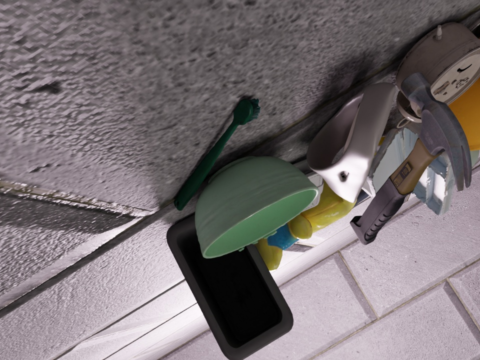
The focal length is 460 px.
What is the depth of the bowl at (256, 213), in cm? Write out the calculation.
Opposite edges: (199, 245), (317, 187)
Actual size ≈ 15.2 cm
Apparent size = √((317 − 199)² + (245 − 187)²) = 131 px
Depth = focal length × actual size / apparent size = 460 × 15.2 / 131 = 53.4 cm
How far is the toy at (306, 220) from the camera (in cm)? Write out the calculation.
Opposite edges: (265, 264), (339, 196)
Actual size ≈ 16.9 cm
Apparent size = √((339 − 265)² + (264 − 196)²) = 100 px
Depth = focal length × actual size / apparent size = 460 × 16.9 / 100 = 77.7 cm
